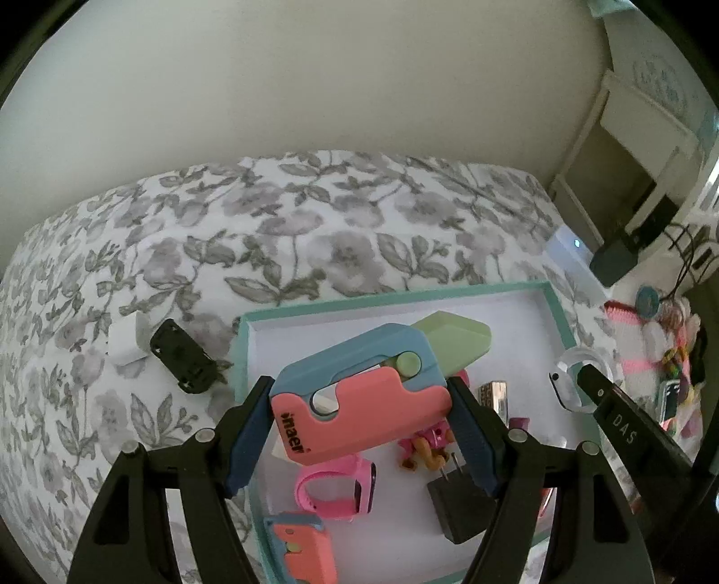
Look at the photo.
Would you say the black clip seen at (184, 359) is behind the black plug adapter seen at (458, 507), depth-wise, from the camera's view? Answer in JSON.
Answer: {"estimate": true}
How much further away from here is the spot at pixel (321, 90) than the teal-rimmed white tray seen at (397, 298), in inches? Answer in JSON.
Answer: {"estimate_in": 3.2}
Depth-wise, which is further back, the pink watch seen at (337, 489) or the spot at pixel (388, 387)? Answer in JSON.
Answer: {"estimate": "pink watch seen at (337, 489)"}
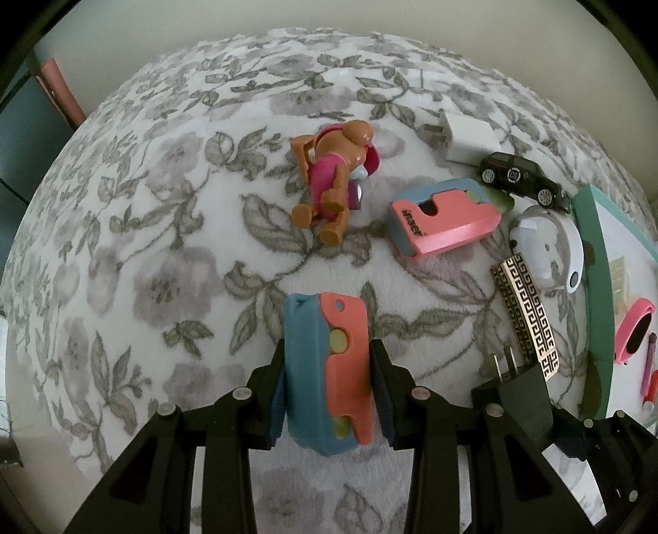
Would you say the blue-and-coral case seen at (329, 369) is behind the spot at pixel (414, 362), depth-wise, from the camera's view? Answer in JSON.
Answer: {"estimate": false}
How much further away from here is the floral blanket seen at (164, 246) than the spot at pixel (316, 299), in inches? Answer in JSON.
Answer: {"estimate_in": 1.8}
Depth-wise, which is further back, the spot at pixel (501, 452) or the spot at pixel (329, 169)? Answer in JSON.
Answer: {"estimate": "spot at pixel (329, 169)"}
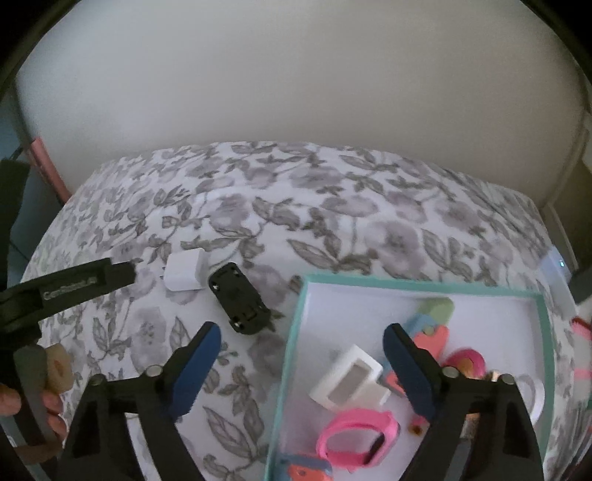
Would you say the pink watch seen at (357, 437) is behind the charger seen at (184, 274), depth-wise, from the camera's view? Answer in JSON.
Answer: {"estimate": false}
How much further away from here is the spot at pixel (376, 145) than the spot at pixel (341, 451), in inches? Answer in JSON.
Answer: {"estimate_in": 9.4}
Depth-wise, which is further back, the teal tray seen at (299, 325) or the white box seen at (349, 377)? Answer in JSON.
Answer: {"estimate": "teal tray"}
